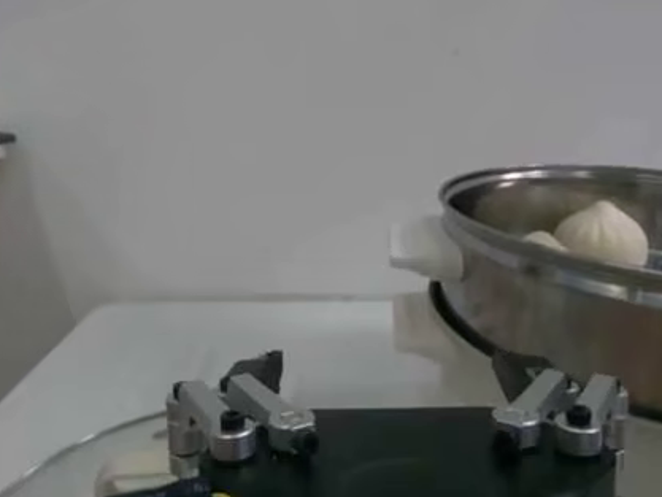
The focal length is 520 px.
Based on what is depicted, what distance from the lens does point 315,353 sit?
1.911 ft

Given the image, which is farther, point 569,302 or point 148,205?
point 148,205

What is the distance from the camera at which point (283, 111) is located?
637 millimetres

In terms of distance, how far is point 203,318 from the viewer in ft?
2.162

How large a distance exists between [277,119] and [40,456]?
0.419 metres

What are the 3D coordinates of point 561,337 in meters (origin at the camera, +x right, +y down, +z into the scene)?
(0.116, 0.045, 0.257)

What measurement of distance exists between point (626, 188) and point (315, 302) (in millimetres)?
400

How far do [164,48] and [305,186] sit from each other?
0.757ft

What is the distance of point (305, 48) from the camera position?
2.011 ft

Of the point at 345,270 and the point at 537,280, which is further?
the point at 345,270

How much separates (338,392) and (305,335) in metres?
0.119

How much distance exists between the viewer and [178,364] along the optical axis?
562 mm

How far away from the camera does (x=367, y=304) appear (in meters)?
0.693

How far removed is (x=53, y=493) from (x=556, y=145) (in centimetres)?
63.4

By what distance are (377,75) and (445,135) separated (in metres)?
0.113

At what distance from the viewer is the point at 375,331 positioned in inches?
24.71

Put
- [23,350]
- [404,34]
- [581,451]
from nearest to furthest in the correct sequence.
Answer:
[581,451], [404,34], [23,350]

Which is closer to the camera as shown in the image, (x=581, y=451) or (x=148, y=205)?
(x=581, y=451)

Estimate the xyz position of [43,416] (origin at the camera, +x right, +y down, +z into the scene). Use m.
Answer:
(-0.257, 0.150, 0.484)

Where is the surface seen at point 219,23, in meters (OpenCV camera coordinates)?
(-0.128, -0.261, 0.606)

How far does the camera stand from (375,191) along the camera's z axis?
2.189 feet

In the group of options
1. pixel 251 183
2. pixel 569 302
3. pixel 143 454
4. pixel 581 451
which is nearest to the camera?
pixel 581 451

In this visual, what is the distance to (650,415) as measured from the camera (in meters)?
0.238
